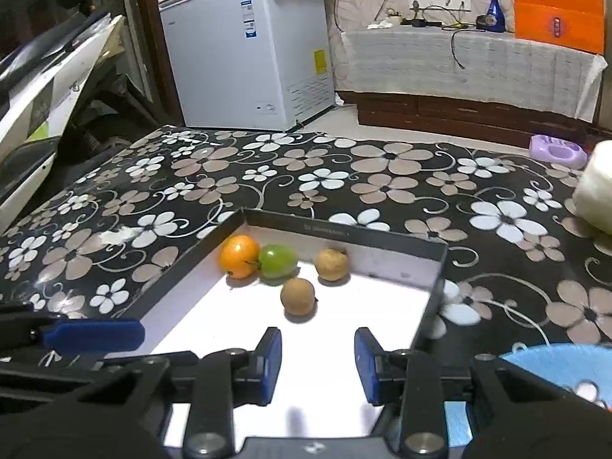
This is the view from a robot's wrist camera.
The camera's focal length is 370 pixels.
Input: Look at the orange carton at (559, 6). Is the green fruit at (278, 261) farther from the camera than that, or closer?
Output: closer
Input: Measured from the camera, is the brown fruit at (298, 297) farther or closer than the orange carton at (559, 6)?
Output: closer
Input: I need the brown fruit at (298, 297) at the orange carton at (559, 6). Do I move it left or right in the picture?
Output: right
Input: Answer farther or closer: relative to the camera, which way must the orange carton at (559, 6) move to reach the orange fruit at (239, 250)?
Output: closer
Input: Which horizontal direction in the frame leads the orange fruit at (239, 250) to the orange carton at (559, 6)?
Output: right
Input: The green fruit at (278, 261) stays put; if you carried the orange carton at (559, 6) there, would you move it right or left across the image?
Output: left
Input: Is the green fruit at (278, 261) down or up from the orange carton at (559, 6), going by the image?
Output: down
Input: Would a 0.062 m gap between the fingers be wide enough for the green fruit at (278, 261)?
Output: Yes
